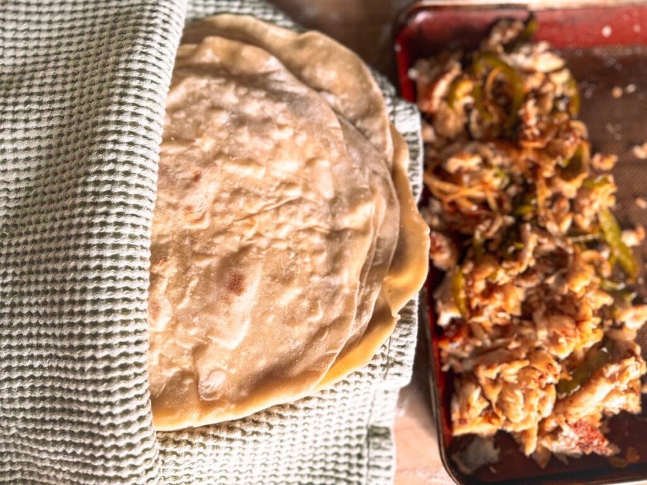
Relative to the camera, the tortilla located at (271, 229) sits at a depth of 411 millimetres.
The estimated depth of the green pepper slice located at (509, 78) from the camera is 503 millimetres.
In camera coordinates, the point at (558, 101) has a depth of 511 millimetres.
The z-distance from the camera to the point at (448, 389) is 465 millimetres.
